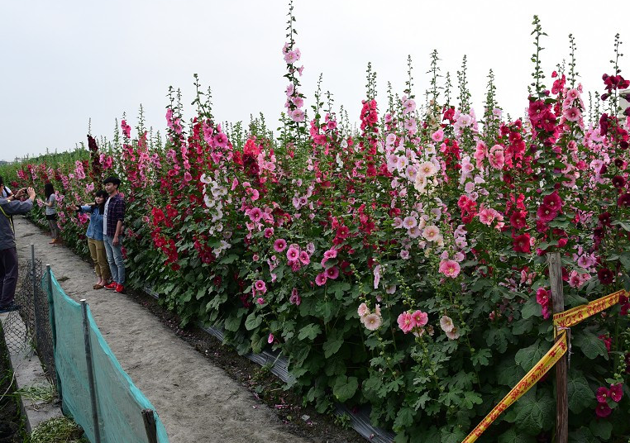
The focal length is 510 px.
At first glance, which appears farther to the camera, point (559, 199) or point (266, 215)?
point (266, 215)

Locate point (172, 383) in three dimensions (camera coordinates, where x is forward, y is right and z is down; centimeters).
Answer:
(486, -132, 152)

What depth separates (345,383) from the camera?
388 cm

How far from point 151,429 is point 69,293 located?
750 centimetres

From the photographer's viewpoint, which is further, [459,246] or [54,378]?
[54,378]

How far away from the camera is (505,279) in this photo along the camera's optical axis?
9.88 feet

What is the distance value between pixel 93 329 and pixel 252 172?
2.28 metres

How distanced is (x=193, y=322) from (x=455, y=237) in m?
4.29

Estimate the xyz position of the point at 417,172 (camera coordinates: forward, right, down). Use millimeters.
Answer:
(3133, 628, -301)

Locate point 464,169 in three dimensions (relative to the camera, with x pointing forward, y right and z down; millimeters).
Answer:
(3003, 885, -306)

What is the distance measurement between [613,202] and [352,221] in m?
1.78

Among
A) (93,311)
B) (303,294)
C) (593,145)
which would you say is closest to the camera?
(593,145)

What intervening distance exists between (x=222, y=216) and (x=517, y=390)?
367 cm

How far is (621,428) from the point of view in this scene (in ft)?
9.07

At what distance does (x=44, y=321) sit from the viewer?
479 cm

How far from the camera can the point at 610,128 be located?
3.03 metres

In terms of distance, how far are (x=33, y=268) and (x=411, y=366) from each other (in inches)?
146

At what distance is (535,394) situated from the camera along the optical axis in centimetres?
263

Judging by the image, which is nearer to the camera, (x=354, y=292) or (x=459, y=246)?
(x=459, y=246)

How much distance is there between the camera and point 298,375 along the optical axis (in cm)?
412

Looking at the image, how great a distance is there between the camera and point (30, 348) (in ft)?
17.6

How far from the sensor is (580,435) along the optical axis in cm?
261

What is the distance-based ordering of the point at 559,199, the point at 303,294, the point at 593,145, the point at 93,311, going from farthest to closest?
the point at 93,311 → the point at 303,294 → the point at 593,145 → the point at 559,199
